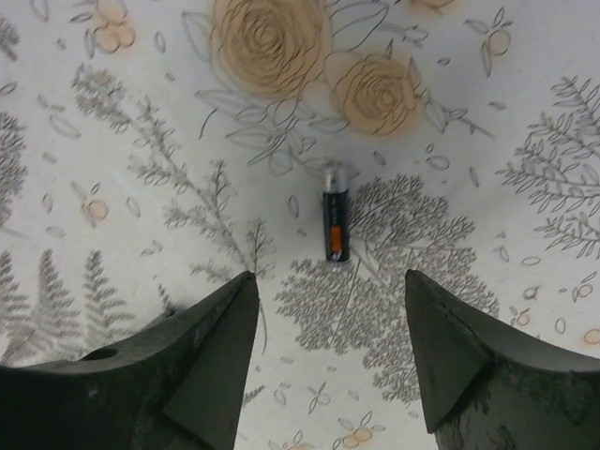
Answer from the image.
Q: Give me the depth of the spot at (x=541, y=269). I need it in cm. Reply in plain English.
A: From the look of it, the spot at (x=541, y=269) is 16.1cm from the camera.
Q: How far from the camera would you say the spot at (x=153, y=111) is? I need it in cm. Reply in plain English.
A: The spot at (x=153, y=111) sits 14.8cm from the camera.
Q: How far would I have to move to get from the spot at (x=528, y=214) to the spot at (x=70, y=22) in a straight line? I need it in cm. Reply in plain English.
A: Taking depth into account, the spot at (x=528, y=214) and the spot at (x=70, y=22) are 17.7cm apart.
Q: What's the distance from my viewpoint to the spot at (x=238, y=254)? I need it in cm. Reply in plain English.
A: In this image, the depth of the spot at (x=238, y=254) is roughly 16.8cm.
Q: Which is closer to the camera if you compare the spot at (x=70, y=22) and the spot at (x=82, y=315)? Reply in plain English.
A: Depth-wise, of the spot at (x=70, y=22) and the spot at (x=82, y=315), the nearer is the spot at (x=70, y=22).
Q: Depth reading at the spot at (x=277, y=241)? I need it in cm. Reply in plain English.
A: Along the camera's viewing axis, the spot at (x=277, y=241) is 16.4cm out.
